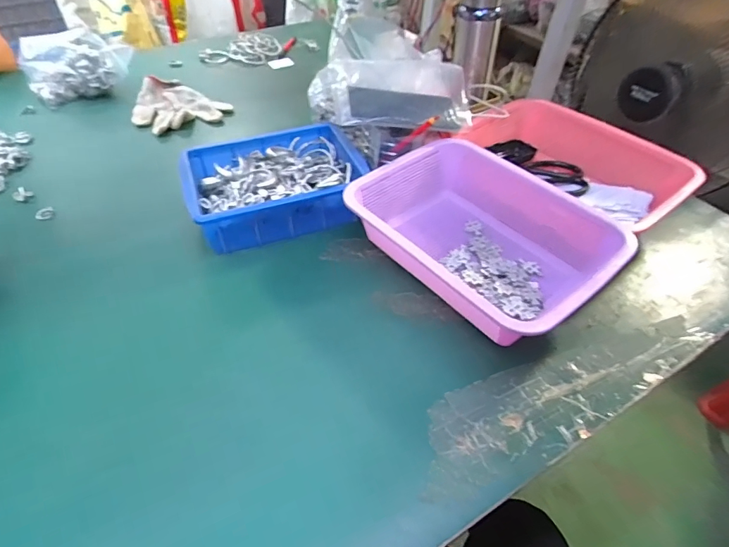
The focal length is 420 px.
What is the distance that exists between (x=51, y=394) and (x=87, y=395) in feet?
0.109

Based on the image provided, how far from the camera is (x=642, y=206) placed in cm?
60.4

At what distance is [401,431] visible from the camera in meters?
0.416

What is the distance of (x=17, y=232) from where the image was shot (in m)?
0.600

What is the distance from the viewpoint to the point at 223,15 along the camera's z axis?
7.435 feet

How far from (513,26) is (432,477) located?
6.680 ft

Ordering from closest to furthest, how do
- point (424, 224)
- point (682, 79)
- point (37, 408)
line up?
point (37, 408)
point (424, 224)
point (682, 79)

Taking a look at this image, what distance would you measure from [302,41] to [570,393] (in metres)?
1.032

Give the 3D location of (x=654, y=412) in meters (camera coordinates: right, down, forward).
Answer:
(0.792, 0.380, 1.160)

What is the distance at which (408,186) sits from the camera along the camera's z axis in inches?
23.82

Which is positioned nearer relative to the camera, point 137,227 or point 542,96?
point 137,227

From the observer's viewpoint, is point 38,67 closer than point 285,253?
No

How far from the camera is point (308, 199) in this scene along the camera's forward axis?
56.5 centimetres

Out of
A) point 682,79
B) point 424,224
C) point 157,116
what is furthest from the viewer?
point 157,116

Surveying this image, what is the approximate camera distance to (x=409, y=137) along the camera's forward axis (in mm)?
615

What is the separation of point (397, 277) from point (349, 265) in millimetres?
66

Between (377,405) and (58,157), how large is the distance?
2.289 ft

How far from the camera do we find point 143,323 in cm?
49.3

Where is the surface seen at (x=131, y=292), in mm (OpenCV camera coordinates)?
(-294, 24, 535)

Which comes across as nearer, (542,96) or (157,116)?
(542,96)

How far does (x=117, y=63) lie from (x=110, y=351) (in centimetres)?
68.4

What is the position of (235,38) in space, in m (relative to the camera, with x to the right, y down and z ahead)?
(-0.312, -0.568, 1.027)

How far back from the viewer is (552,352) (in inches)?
18.78
